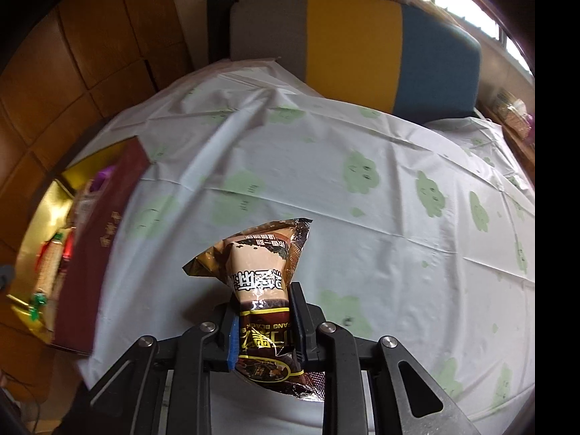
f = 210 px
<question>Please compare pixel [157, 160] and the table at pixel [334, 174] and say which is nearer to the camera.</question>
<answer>Going with the table at pixel [334, 174].</answer>
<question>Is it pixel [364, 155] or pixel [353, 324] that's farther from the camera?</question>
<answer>I think pixel [364, 155].</answer>
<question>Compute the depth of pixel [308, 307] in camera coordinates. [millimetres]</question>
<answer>Pixel [308, 307] sits about 93 millimeters away.</answer>
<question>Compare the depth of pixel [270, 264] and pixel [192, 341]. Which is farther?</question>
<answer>Pixel [270, 264] is the farther one.</answer>
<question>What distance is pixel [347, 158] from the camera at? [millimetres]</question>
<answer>212 millimeters from the camera.</answer>
